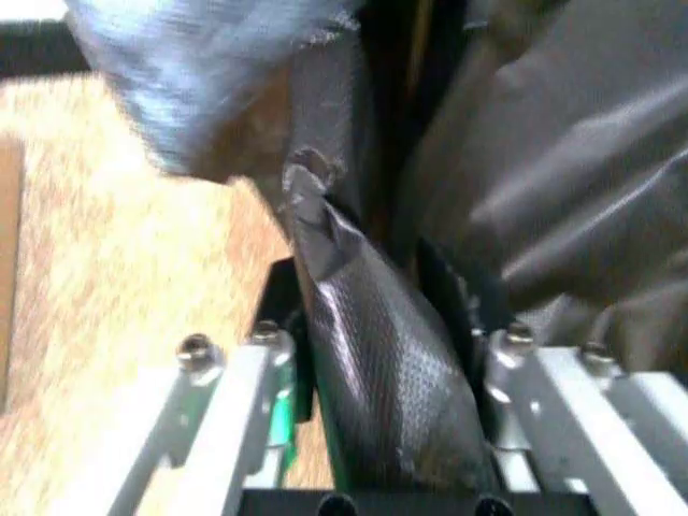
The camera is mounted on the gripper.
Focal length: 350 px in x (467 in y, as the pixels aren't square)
Say the depth of the spot at pixel 54,305. I need it in meters. Along the camera's viewing axis, the spot at pixel 54,305 is 0.296 metres out.
How far is the spot at pixel 27,235 from me, looking through this camera (meters)? The distance from the camera to the spot at pixel 27,235 comes out to 0.309 metres.
How far back from the lens is the spot at pixel 46,275 (meters)? Seen from the camera, the spot at pixel 46,275 lies at a depth of 0.302 metres.
Guess how far the spot at pixel 87,216 is from the lens. I need it in meters. Along the camera's viewing axis, the spot at pixel 87,216 is 0.325 metres out.
Between the spot at pixel 27,235 and the spot at pixel 51,174, how far is it (meters)? The direct distance between the spot at pixel 51,174 and the spot at pixel 27,235 works out to 0.050 metres.
How far off is the spot at pixel 39,41 from whoever took this picture (meters)? The camera depth at the spot at pixel 39,41 is 0.338 metres.
Camera-to-spot at pixel 44,42 range (meters)? Along the camera's viewing axis, the spot at pixel 44,42 is 0.340 metres out.
distance camera the spot at pixel 51,174
I need it in meters. The spot at pixel 51,174 lies at roughly 0.330 metres from the camera.
